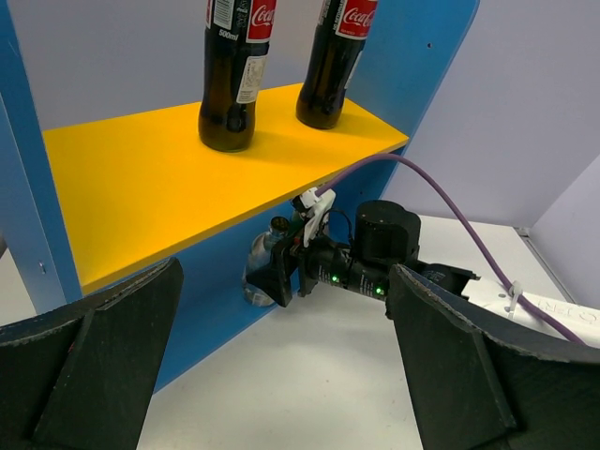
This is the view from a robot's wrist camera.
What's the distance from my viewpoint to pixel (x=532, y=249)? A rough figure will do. 96 cm
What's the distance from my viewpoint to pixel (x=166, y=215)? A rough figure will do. 33 cm
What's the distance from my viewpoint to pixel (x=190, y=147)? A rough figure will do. 41 cm
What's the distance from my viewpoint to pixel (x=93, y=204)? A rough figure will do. 31 cm
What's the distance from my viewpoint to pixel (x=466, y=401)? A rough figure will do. 8 cm
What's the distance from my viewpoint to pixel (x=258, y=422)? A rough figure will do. 48 cm
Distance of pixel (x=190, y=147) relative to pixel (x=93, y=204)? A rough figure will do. 13 cm
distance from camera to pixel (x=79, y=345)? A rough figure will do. 8 cm
